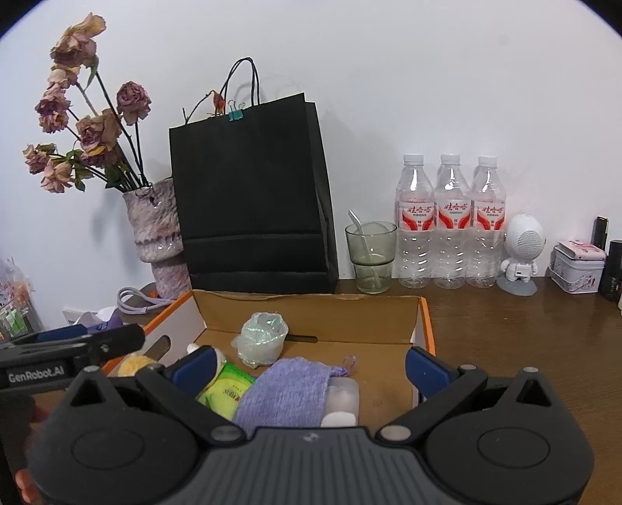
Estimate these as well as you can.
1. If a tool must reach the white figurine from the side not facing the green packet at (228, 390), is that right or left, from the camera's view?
Right.
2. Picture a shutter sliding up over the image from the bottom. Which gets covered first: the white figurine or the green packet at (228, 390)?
The green packet.
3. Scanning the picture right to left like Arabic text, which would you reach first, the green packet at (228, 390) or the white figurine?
The white figurine.
